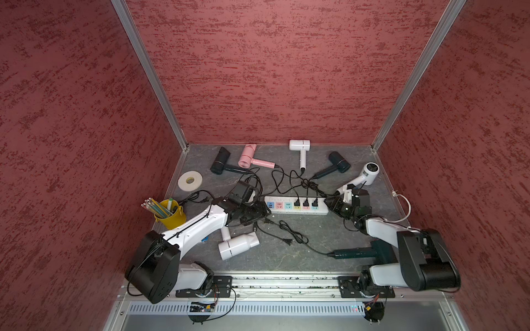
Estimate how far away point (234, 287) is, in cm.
76.1
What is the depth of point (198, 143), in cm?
125.5
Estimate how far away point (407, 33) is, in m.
0.79
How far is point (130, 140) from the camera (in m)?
0.80
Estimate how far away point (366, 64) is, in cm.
88.0
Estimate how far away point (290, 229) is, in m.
0.89
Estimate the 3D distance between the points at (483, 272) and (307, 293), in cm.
56.5
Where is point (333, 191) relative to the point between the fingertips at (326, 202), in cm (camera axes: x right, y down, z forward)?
5.6, -3.6, 8.5
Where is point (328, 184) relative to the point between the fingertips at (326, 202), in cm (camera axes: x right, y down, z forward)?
4.2, -6.8, 11.5
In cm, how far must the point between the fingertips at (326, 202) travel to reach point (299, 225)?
16.7
